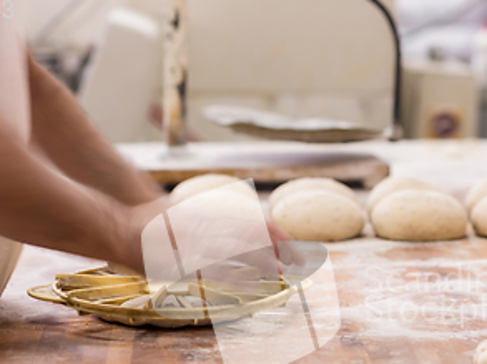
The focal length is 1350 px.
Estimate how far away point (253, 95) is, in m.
3.26
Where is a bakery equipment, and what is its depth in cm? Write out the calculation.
Location: (162, 298)
Edges: (29, 295), (301, 291)
Span in pixels = √((301 − 29)² + (295 − 291)²) = 272 px
Actual span ≈ 31.4 cm
Distance from the camera = focal length × actual span ÷ span in pixels = 1350 × 31.4 ÷ 272 = 155.8 cm
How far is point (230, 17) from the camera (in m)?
3.22
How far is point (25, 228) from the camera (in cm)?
135.9
